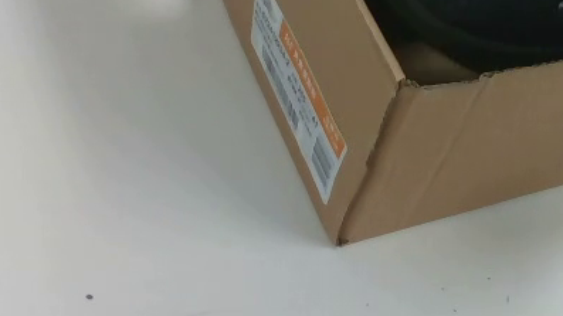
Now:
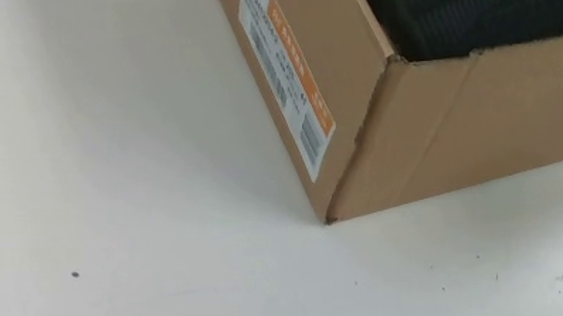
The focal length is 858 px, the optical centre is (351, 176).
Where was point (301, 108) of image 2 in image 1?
[313, 130]
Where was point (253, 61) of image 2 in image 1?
[265, 84]
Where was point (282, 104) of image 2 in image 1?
[294, 126]
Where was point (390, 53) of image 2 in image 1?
[401, 77]
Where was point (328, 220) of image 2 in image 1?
[340, 242]
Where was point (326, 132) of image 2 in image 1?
[338, 154]
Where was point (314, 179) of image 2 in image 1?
[325, 201]
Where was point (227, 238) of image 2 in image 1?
[239, 260]
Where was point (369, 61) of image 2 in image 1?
[380, 85]
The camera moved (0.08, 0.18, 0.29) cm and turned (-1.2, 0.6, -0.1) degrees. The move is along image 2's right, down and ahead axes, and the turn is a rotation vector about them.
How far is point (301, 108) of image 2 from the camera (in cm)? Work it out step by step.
In image 1: (313, 130)
Lens distortion: small
Without the rotation = (313, 130) rotated by (1.2, -0.6, 0.1) degrees = (304, 112)
Disparity in y = 112 - 108 = 4 px, too small to triangulate
Depth by eye: about 39.7 cm
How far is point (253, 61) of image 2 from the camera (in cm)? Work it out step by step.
In image 1: (265, 84)
Lens distortion: small
Without the rotation = (265, 84) rotated by (1.2, -0.6, 0.1) degrees = (256, 66)
Disparity in y = 66 - 61 = 5 px, too small to triangulate
Depth by eye: about 44.8 cm
